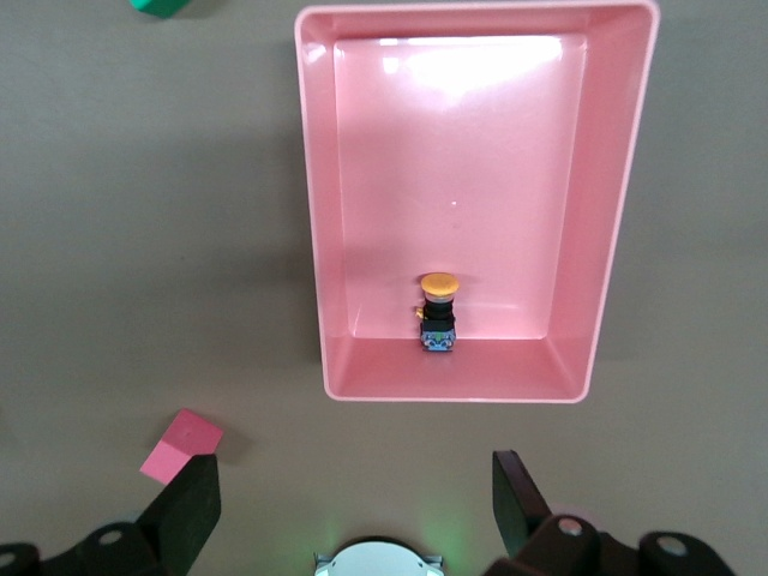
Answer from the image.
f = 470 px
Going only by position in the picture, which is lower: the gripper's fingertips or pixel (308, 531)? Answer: pixel (308, 531)
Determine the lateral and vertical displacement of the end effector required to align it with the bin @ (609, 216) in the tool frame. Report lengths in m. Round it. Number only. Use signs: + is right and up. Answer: 0.19, 0.09
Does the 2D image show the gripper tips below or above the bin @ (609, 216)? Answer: below
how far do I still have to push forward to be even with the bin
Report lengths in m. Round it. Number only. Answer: 0.21
